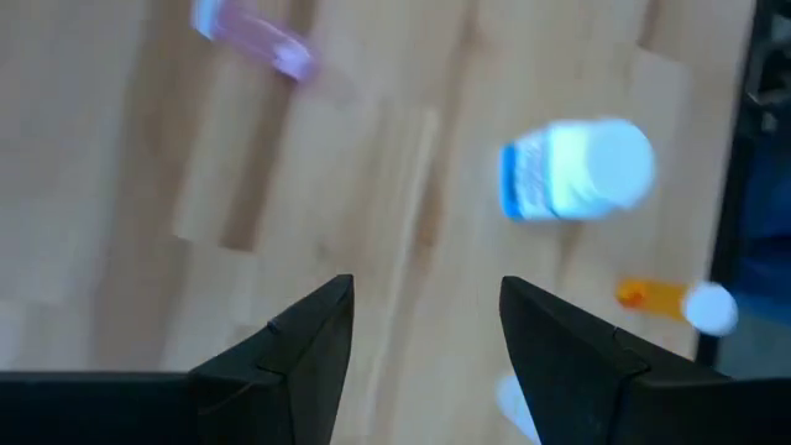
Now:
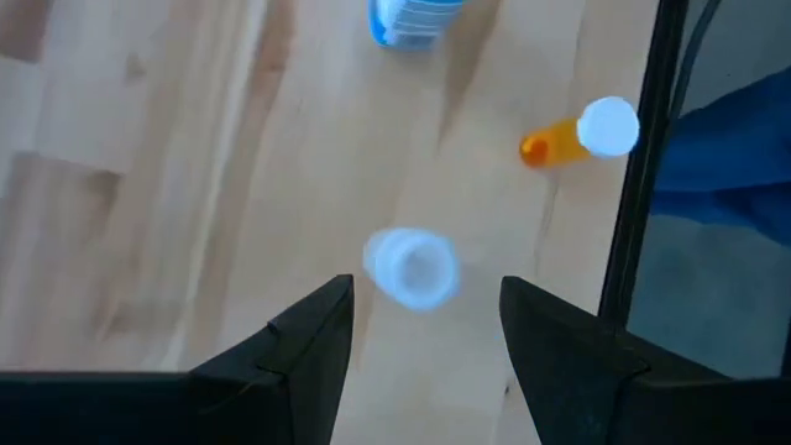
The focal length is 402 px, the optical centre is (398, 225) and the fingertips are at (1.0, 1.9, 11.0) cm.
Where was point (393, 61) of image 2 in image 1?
[521, 230]
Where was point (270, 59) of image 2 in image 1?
[424, 235]
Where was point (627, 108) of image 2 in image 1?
[723, 292]
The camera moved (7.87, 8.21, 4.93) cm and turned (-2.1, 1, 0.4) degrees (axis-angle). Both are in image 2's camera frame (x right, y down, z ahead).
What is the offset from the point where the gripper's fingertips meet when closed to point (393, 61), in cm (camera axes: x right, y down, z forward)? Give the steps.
Match in image 1: (521, 230)
Lens distortion: small
Corrected for the turn = (521, 230) rotated by (2.1, -1, -0.4) degrees = (513, 214)
Disparity in y = 214 − 61 = 153 px
Pixels from centre = 214 − 225 = -11 px
Depth = (focal length × move down − pixels from centre × move ahead) / disparity = (402 × 8.21 − (-11) × 4.93) / 153 = (3300.42 − (-54.23)) / 153 = 3354.65 / 153 = 21.9 cm
Right of the camera = (x − centre x) × depth / focal length = (393 − 398) × 21.9 / 402 = -0.3 cm
Down from the camera = (y − centre y) × depth / focal length = (61 − 225) × 21.9 / 402 = -8.9 cm
From the fingertips = (right, down, depth) − fingertips = (-0.3, -8.9, 21.9) − (1.0, 1.9, 11.0) = (-1.3, -10.8, 10.9) cm
Is that point where the fingertips would close? no
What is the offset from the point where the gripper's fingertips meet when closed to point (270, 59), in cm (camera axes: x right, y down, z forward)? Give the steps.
Match in image 1: (424, 235)
Lens distortion: small
Corrected for the turn = (424, 235) rotated by (2.1, -1, -0.4) degrees = (417, 220)
Disparity in y = 220 − 59 = 161 px
Pixels from centre = 220 − 225 = -5 px
Depth = (focal length × move down − pixels from centre × move ahead) / disparity = (402 × 8.21 − (-5) × 4.93) / 161 = (3300.42 − (-24.65)) / 161 = 3325.07 / 161 = 20.7 cm
Right of the camera = (x − centre x) × depth / focal length = (270 − 398) × 20.7 / 402 = -6.6 cm
Down from the camera = (y − centre y) × depth / focal length = (59 − 225) × 20.7 / 402 = -8.5 cm
From the fingertips = (right, down, depth) − fingertips = (-6.6, -8.5, 20.7) − (1.0, 1.9, 11.0) = (-7.6, -10.4, 9.7) cm
Is that point where the fingertips would close? no
